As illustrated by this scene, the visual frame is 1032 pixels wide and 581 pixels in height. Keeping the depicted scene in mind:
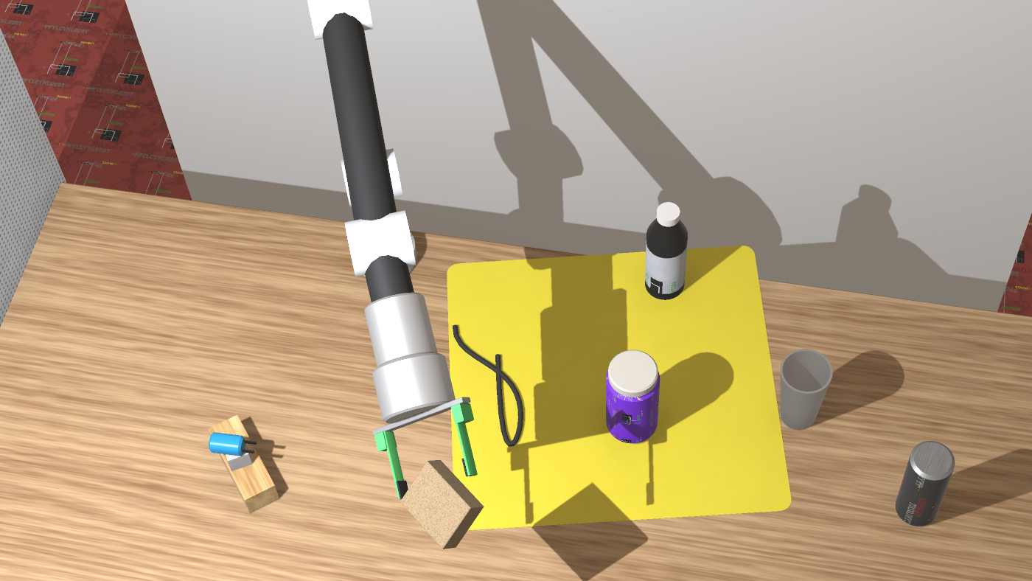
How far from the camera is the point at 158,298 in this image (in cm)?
241.2

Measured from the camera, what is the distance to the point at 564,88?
2.691 m

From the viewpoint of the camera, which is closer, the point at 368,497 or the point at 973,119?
the point at 368,497

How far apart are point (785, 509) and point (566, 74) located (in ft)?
2.657

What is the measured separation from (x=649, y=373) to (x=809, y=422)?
241 millimetres

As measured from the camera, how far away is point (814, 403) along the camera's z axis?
2188 mm

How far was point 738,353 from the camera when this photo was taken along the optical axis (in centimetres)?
232.3

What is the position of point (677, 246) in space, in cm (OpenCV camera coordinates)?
(21.2, -5.7, 227.6)

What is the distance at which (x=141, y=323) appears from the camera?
7.843ft

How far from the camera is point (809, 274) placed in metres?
2.977

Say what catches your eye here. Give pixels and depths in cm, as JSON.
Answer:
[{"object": "plug", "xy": [228, 444], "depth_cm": 217.9}, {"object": "can", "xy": [924, 483], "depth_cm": 207.6}]

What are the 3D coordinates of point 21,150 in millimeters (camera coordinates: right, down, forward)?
(-678, -192, 2383)

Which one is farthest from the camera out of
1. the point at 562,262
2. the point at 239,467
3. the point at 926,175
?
the point at 926,175

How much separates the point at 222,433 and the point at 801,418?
744mm

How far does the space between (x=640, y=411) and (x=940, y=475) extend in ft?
1.223

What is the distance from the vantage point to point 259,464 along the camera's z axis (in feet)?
7.279

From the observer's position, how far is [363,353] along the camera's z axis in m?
2.348

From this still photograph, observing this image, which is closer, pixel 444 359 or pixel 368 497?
pixel 444 359
